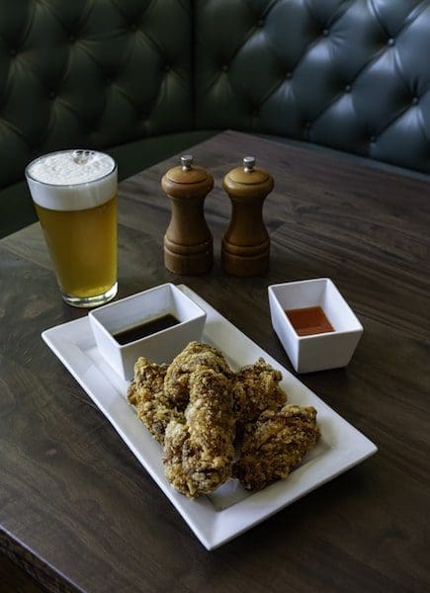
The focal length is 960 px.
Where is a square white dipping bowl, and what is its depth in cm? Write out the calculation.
Position in the image: (141, 315)
Edges: (96, 343), (203, 310)
Apparent span = √((203 - 96)² + (343 - 310)²) = 112 px
Real span ≈ 9.9 cm
Depth = focal length · real span / apparent span = 960 · 9.9 / 112 = 84.9 cm
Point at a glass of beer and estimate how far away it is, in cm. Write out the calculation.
Position in the image: (79, 221)
Edges: (67, 150), (93, 304)
Apparent span = √((93 - 67)² + (304 - 150)²) = 156 px
Real span ≈ 14.7 cm
Depth = focal length · real span / apparent span = 960 · 14.7 / 156 = 90.5 cm
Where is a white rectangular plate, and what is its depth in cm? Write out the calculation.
Position in the image: (231, 495)
Edges: (44, 338), (320, 483)
Apparent span = √((320 - 44)² + (483 - 338)²) = 312 px
Real span ≈ 24.6 cm
Depth = focal length · real span / apparent span = 960 · 24.6 / 312 = 75.7 cm
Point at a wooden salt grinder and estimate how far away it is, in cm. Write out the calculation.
Position in the image: (188, 219)
Edges: (186, 154), (189, 275)
Apparent span = √((189 - 186)² + (275 - 154)²) = 121 px
Real span ≈ 11.9 cm
Depth = focal length · real span / apparent span = 960 · 11.9 / 121 = 94.4 cm
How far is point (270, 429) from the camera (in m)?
0.75
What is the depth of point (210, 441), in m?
0.72
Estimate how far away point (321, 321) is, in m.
0.88
